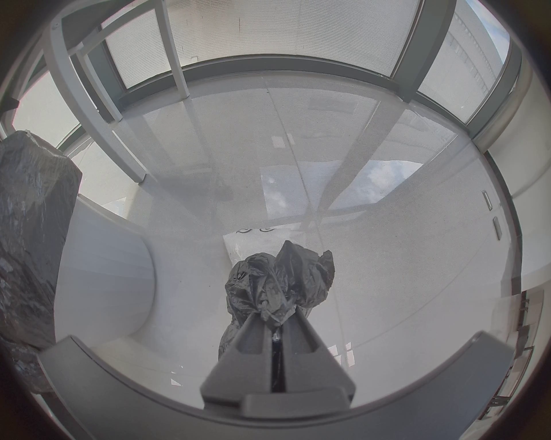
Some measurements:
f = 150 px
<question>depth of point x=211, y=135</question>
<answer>roughly 28.3 cm</answer>
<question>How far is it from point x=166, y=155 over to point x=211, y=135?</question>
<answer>roughly 10.9 cm</answer>
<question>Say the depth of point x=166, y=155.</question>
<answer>roughly 25.7 cm</answer>
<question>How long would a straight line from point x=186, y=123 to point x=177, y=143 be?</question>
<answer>roughly 8.3 cm</answer>
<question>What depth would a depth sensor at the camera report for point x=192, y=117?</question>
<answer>roughly 31.6 cm</answer>
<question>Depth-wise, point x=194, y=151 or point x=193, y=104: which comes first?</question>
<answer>point x=194, y=151</answer>
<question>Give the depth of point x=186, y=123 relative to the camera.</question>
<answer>roughly 30.4 cm</answer>
